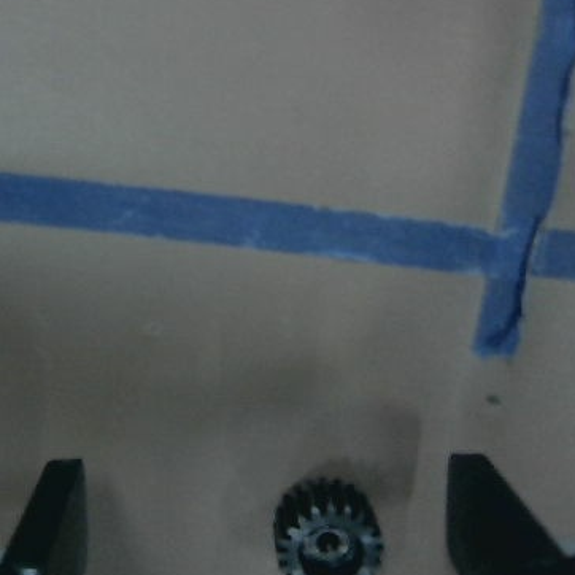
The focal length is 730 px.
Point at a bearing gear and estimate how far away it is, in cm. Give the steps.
Location: (326, 534)
Edge pixels: (275, 546), (378, 529)
Apparent size = sqrt((378 - 275)**2 + (546 - 529)**2) = 104 px
Real size ~ 2.2 cm
Distance = focal length * real size / apparent size = 730 * 2.2 / 104 = 15.4 cm
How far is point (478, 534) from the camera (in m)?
0.13
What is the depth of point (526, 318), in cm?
14.6
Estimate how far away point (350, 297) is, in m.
0.14
